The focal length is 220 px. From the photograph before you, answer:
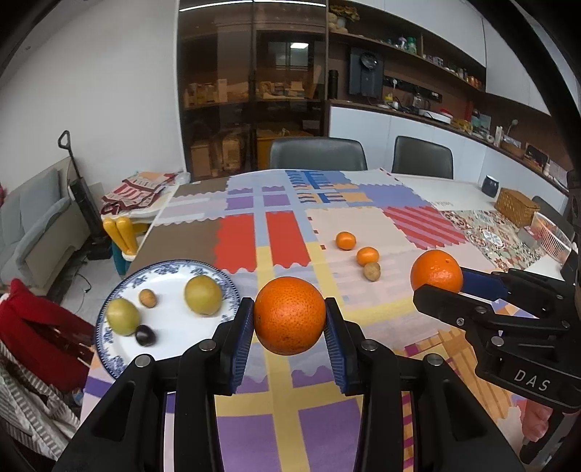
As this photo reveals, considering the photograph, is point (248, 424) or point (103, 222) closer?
point (248, 424)

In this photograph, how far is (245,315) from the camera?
0.313 feet

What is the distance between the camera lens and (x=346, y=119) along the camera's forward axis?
1062 mm

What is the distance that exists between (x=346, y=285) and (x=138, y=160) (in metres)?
1.734

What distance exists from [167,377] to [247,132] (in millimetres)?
1338

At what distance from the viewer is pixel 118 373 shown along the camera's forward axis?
169 millimetres

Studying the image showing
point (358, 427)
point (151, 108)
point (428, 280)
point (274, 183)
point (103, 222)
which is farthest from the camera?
point (151, 108)

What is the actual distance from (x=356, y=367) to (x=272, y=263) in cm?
28.8

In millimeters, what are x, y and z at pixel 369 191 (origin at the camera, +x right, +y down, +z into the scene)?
(232, -158, 598)

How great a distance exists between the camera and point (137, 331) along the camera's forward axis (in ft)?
0.683

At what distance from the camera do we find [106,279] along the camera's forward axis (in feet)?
4.069

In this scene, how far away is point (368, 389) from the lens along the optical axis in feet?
0.190

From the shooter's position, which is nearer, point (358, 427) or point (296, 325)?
point (296, 325)

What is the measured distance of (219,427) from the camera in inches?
6.19

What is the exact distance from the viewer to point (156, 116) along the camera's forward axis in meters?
1.170

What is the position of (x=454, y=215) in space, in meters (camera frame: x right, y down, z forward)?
(0.484, -0.091, 0.514)

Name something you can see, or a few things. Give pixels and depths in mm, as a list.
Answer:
- tablecloth (283,428): 161 mm

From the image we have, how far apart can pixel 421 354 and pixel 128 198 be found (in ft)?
4.878
